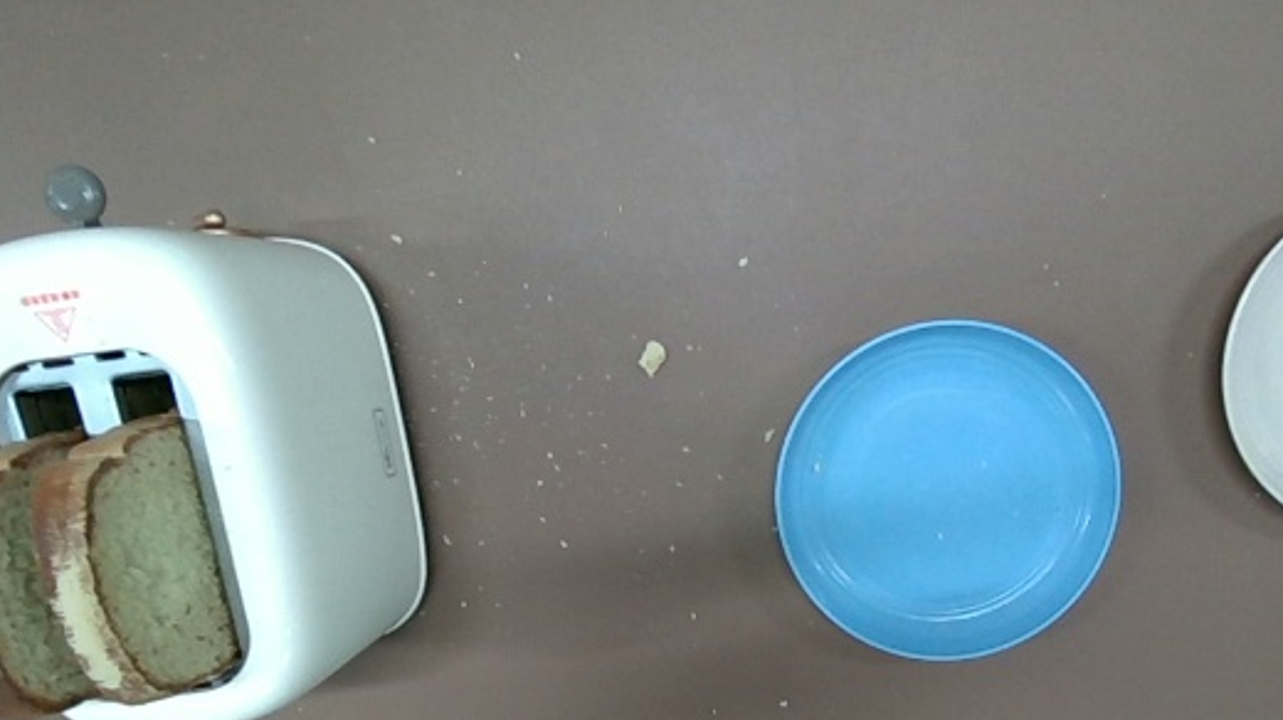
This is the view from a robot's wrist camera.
From the lens, the blue plate located at (946, 484) is about 565 millimetres away.
Width-wise, the blue plate located at (946, 484) comes in at 200 millimetres.
The distance from the blue plate located at (946, 484) to the bread located at (119, 563) is 405 millimetres.
The camera sees the toaster located at (321, 454) at a depth of 447 millimetres.
